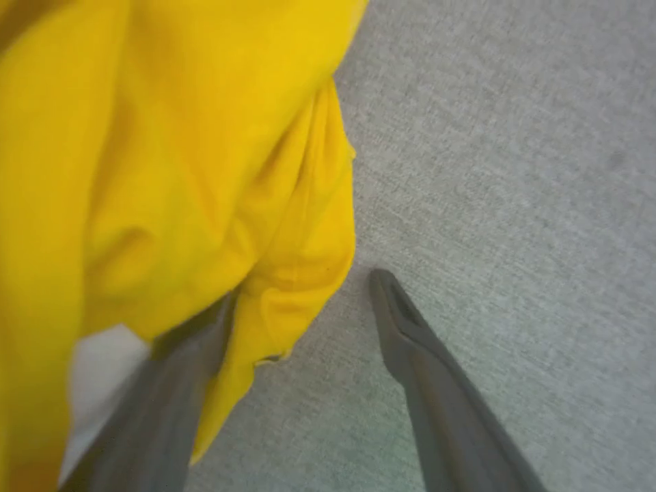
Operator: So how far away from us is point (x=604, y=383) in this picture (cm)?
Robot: Point (x=604, y=383) sits about 10.6 cm away.
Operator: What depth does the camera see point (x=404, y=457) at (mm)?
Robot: I'd estimate 97 mm.
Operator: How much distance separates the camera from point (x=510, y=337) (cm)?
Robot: About 10.1 cm from the camera.
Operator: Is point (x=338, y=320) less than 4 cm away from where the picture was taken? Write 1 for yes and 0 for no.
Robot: 0
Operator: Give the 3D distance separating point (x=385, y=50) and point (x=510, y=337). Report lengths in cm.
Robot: About 9.1 cm, straight-line.
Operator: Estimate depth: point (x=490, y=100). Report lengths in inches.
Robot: About 4.1 in from the camera.
